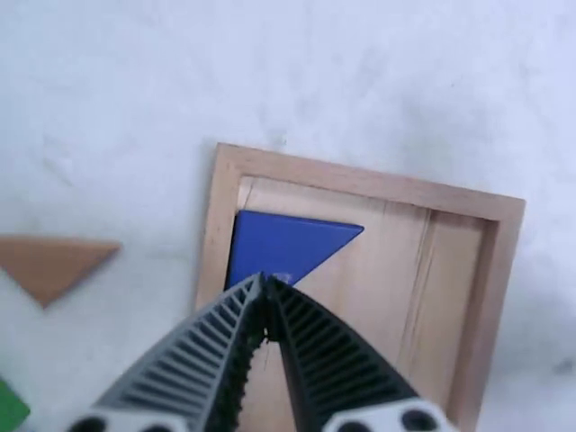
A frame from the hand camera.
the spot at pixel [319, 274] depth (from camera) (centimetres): 16
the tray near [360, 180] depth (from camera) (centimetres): 15
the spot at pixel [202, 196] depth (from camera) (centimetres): 15
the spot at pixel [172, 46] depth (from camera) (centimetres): 14
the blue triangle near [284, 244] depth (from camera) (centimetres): 15
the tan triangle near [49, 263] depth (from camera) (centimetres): 14
